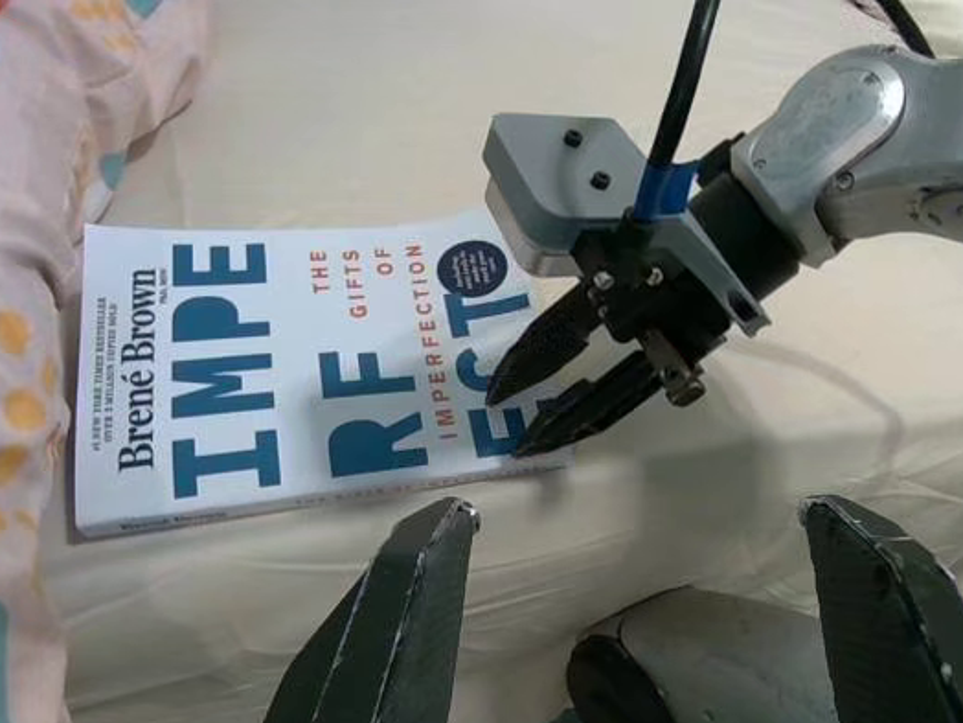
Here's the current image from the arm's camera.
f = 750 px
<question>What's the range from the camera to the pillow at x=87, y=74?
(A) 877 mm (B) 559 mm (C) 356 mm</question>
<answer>(C)</answer>
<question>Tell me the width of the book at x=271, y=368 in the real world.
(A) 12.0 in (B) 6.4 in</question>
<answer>(B)</answer>
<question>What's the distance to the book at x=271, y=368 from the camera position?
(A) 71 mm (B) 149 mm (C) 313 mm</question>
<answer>(C)</answer>
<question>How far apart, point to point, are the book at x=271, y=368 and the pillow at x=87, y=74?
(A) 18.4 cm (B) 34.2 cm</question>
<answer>(A)</answer>
